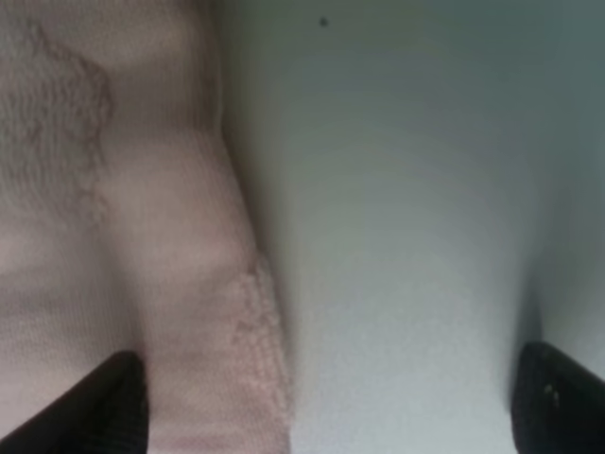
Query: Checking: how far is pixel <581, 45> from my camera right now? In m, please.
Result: 0.102 m.
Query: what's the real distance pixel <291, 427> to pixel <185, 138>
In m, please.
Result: 0.069 m.
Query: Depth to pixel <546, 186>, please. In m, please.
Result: 0.109 m.
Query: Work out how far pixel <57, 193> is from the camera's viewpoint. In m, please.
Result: 0.117 m.
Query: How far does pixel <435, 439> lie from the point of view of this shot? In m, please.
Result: 0.126 m.
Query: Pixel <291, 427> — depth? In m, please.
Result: 0.132 m.
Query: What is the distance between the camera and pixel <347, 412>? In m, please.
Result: 0.128 m.
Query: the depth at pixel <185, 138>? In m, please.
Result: 0.110 m.
